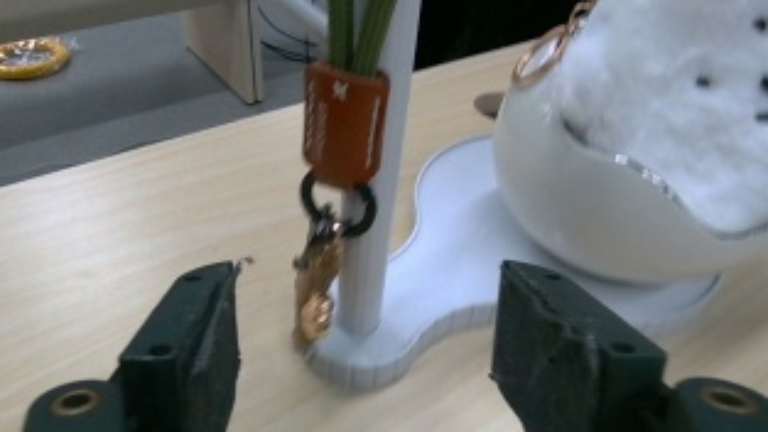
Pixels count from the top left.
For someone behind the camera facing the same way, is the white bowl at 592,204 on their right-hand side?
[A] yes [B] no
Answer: [A] yes
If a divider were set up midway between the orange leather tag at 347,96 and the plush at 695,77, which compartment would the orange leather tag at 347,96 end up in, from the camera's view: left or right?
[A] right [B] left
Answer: [B] left
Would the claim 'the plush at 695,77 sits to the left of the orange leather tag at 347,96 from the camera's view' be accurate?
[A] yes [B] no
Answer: [B] no
